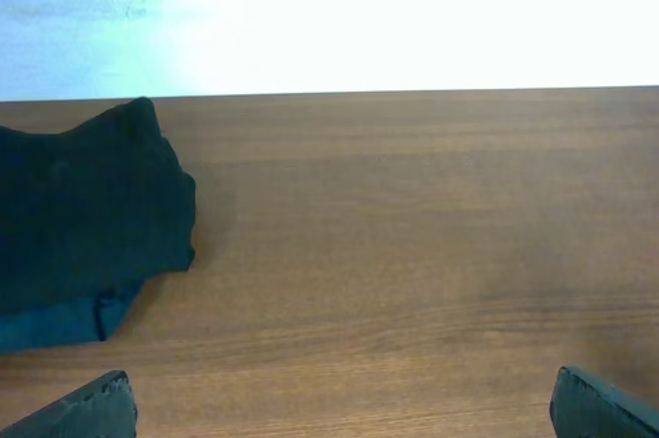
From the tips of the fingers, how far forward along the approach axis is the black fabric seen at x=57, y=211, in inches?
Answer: 12.5 inches
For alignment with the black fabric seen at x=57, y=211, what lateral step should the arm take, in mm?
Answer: 283 millimetres to the left
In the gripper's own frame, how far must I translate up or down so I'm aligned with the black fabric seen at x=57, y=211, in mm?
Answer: 87 millimetres down
